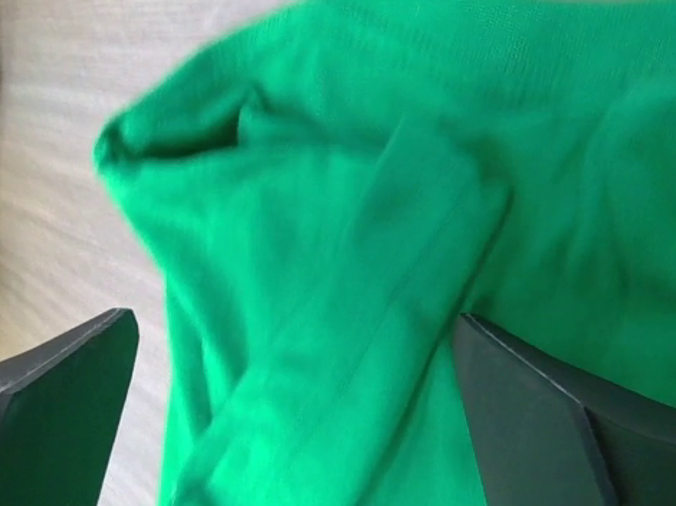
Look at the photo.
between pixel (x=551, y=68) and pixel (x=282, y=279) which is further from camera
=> Pixel (x=282, y=279) is the more distant one.
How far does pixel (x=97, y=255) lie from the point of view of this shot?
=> Looks like 10.7 inches.
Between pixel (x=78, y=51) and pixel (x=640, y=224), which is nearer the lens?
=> That's pixel (x=640, y=224).
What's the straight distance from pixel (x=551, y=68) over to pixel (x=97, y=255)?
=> Close to 8.8 inches.
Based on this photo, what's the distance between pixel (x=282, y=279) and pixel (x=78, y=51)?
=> Close to 7.1 inches.
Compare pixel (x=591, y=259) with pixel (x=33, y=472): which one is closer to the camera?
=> That would be pixel (x=33, y=472).
